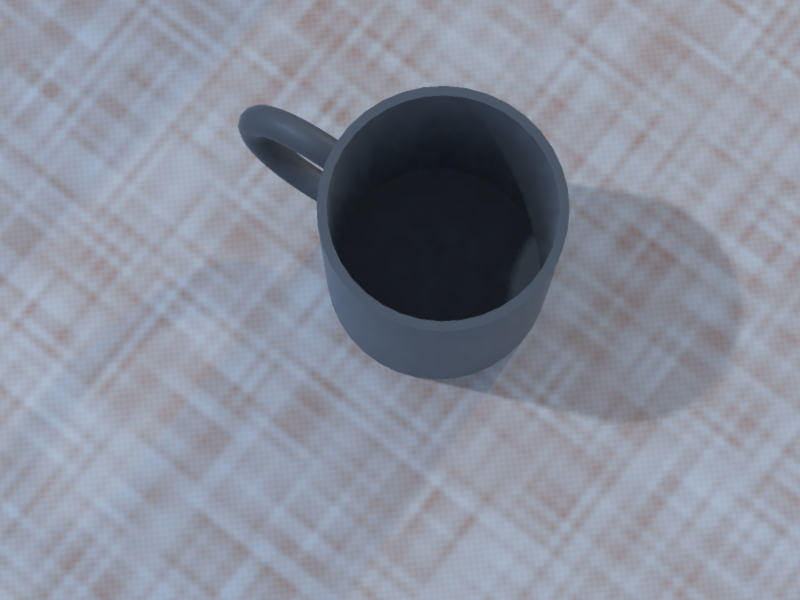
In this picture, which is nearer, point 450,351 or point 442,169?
point 450,351

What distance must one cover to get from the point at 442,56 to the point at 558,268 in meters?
0.084

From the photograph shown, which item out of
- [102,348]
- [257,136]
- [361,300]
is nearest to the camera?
[361,300]

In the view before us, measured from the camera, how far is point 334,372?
2.186 feet

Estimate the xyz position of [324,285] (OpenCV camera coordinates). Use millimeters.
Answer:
(-25, -5, 672)

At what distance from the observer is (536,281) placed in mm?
584

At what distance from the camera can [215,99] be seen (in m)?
0.685

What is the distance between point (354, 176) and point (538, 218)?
0.063m

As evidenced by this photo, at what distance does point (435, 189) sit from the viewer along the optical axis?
2.214 ft

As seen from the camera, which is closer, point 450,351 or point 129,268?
point 450,351

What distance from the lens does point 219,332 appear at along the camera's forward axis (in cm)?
66.9

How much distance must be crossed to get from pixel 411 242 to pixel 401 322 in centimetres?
9.3

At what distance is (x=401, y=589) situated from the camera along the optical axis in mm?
652

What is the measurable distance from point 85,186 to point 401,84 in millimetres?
114

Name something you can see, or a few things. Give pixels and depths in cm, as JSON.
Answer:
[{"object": "mug", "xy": [428, 222], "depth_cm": 67.2}]

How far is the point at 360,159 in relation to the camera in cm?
62.5

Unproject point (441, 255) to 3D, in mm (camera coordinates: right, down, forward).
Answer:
(14, -15, 670)

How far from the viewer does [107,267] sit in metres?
0.673
